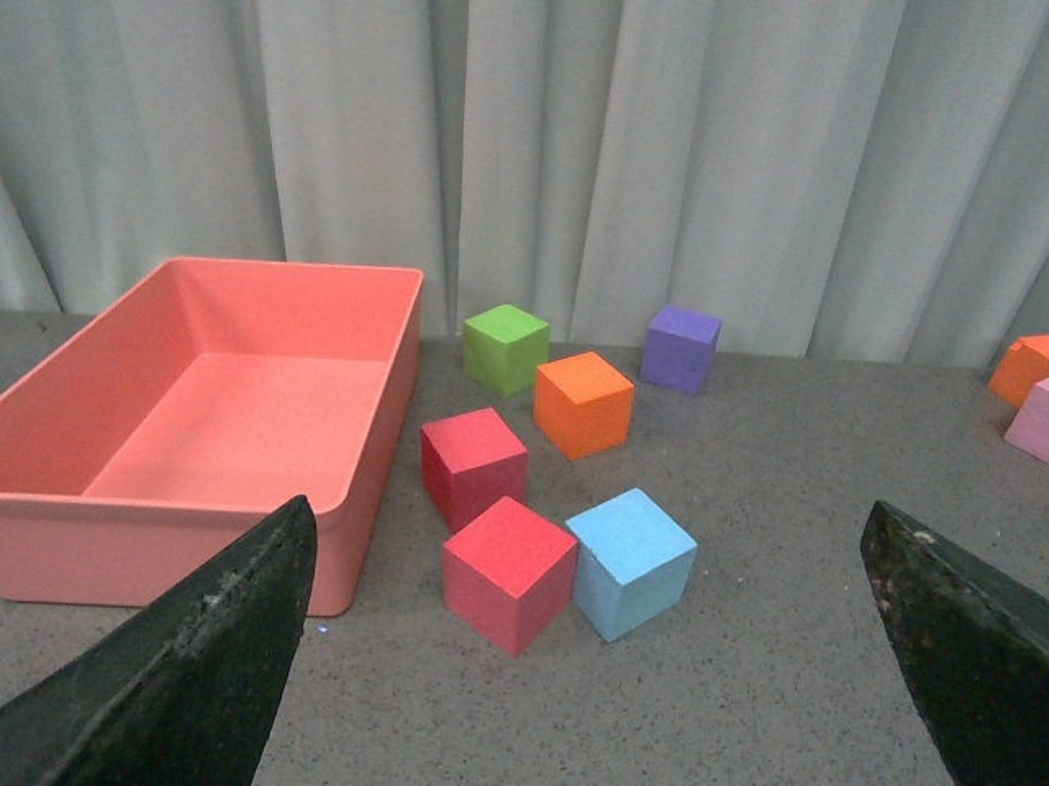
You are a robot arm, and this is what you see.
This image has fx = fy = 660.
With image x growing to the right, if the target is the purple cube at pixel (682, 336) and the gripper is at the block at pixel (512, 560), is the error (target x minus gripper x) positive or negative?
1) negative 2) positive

2

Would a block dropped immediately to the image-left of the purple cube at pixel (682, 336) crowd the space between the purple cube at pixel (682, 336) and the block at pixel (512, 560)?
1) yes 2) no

1

